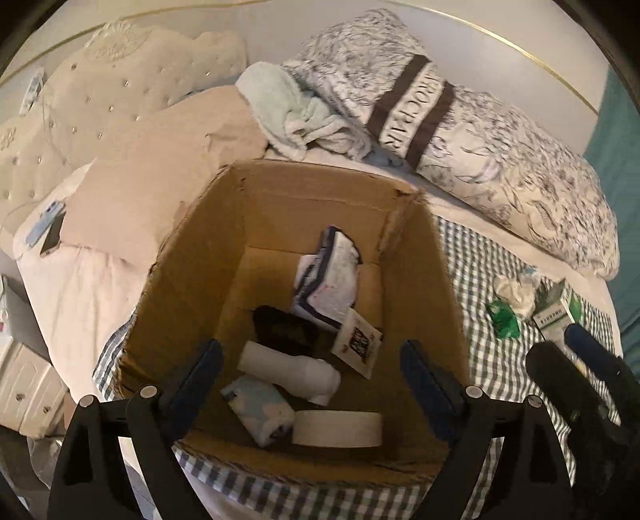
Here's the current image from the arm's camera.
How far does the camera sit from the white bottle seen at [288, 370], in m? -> Roughly 0.226 meters
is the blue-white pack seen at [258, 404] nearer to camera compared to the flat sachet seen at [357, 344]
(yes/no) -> Yes
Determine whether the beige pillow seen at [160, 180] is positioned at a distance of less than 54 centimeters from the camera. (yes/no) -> Yes
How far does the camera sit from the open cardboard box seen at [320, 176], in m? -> Roughly 0.256 meters
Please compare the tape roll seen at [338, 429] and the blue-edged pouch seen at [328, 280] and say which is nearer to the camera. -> The tape roll
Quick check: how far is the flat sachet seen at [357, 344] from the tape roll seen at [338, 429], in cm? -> Roughly 11.7 centimeters
